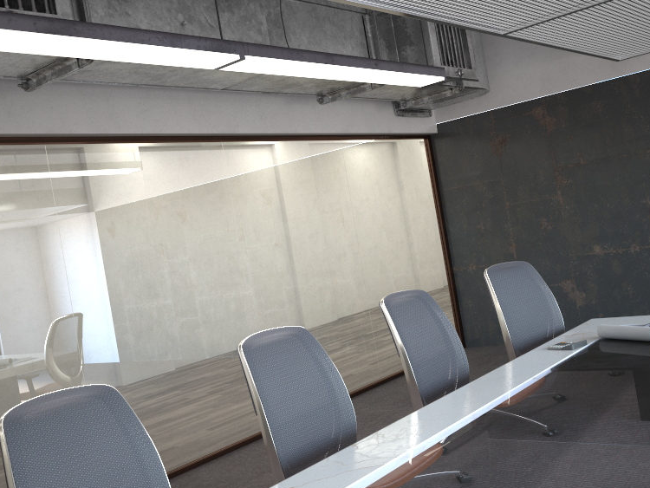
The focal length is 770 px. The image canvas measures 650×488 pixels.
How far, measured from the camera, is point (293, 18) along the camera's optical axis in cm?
544

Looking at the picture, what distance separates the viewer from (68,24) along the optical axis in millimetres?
3132

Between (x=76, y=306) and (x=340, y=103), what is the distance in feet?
10.9

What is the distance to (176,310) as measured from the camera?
5700 mm

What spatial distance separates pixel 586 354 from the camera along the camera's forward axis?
360cm

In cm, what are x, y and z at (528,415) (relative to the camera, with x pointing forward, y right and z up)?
(275, 73, -62)

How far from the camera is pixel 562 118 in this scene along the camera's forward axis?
25.1 ft

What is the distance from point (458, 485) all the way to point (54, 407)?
1.22m

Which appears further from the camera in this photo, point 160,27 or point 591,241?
point 591,241

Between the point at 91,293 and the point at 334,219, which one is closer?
the point at 91,293

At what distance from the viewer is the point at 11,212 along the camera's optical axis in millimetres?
4836

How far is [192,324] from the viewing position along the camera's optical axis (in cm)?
580

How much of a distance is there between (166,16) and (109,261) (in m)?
1.74

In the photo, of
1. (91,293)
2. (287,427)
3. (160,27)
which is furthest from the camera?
(91,293)

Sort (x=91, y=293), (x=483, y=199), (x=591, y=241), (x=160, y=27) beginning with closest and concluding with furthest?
1. (x=160, y=27)
2. (x=91, y=293)
3. (x=591, y=241)
4. (x=483, y=199)

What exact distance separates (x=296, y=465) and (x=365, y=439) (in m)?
0.30

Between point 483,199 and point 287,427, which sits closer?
point 287,427

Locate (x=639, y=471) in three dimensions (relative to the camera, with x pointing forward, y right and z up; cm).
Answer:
(203, 84, -61)

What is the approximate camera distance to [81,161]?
5.25m

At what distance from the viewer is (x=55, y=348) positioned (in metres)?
4.95

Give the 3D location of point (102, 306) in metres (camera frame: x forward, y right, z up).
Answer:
(5.24, -1.50, -0.42)

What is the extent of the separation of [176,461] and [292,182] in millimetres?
2576

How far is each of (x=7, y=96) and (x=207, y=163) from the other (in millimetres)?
1699
